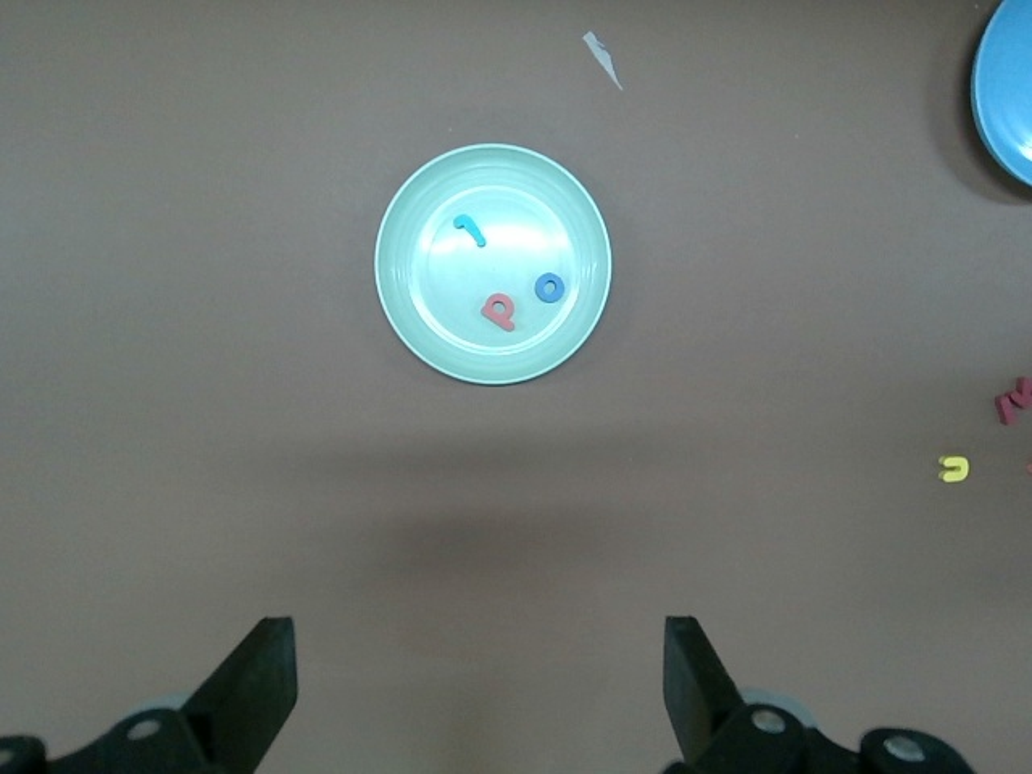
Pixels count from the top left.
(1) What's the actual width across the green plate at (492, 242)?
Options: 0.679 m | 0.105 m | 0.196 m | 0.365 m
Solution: 0.196 m
